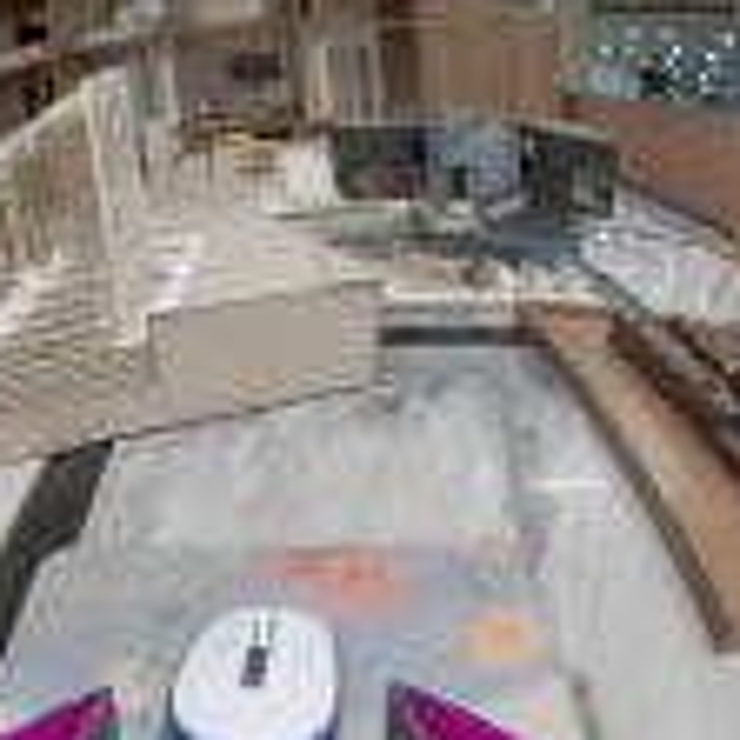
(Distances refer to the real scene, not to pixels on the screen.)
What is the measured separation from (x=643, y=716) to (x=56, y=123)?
44.4 centimetres

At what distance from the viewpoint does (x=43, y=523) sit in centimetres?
29.9

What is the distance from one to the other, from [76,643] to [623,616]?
0.896ft

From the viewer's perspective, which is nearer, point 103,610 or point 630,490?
point 103,610

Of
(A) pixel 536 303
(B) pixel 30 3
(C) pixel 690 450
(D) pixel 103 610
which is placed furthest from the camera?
(B) pixel 30 3

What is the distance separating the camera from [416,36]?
2418 millimetres

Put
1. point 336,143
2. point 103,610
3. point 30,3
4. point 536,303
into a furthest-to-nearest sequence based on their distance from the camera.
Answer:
point 30,3 → point 336,143 → point 536,303 → point 103,610

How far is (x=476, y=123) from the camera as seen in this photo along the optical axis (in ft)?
2.004

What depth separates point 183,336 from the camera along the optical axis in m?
0.378

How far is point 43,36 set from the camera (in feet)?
10.569

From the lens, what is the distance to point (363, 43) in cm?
586.2

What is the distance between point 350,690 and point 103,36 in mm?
2823

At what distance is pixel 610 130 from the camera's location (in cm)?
598.0

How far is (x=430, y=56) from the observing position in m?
2.453

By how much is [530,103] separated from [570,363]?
258.7 centimetres

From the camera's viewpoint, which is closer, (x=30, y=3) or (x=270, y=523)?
(x=270, y=523)

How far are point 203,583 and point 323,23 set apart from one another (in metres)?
2.860

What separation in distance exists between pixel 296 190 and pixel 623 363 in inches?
33.65

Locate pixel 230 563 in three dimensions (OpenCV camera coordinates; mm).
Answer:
(-71, 99, 283)

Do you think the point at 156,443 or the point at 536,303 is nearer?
the point at 156,443

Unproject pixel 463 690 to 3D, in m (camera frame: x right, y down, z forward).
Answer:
(0.046, 0.132, 0.221)

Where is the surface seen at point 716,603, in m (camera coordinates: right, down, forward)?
(0.193, 0.107, 0.249)

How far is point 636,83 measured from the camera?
5.819 m
